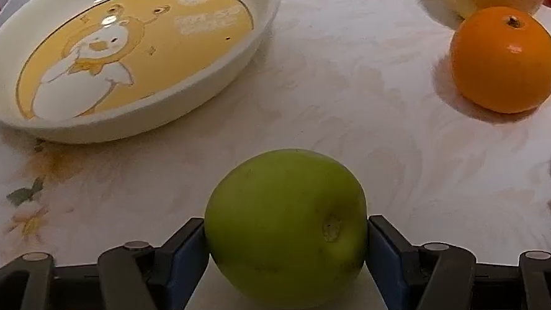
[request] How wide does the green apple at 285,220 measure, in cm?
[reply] Somewhere near 4.9 cm.
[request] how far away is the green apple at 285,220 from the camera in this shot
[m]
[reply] Roughly 0.126 m from the viewpoint.
